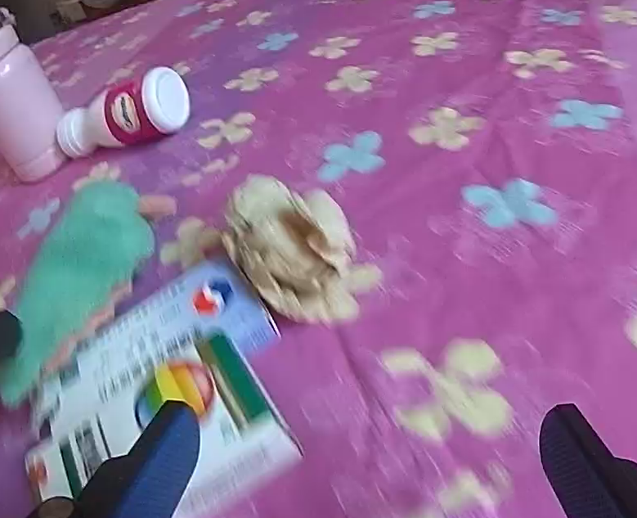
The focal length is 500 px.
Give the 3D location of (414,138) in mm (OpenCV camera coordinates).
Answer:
(54, -69, 277)

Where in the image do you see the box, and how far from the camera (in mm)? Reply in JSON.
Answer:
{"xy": [161, 386], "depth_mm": 178}

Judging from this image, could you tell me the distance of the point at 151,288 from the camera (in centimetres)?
25.5

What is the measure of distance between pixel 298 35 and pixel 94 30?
481mm

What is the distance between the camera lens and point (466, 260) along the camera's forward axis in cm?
21.1

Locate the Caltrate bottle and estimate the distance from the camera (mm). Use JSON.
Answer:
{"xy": [128, 116], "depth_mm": 331}

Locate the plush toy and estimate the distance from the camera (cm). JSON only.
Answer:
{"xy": [79, 280], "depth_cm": 21.5}

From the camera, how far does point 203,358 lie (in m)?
0.181

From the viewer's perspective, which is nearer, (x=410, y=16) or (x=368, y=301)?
(x=368, y=301)

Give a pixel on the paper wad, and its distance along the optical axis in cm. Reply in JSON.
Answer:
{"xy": [288, 251], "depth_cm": 19.9}

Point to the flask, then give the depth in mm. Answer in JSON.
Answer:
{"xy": [6, 100], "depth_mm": 331}

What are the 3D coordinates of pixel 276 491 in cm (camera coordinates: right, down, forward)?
(-1.6, 8.3, 16.7)

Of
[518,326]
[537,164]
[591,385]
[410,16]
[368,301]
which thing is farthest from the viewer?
[410,16]

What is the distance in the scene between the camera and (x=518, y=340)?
0.591 feet

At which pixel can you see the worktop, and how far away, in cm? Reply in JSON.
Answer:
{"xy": [521, 182], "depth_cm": 23.4}

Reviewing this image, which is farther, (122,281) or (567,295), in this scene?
(122,281)

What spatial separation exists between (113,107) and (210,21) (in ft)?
0.848

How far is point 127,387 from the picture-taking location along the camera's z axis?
0.183 m

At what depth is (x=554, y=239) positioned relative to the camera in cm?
20.6

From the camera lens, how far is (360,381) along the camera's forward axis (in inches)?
7.41

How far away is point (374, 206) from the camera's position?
250 millimetres

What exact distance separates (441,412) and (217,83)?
0.332 m

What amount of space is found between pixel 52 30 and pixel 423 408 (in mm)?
2427
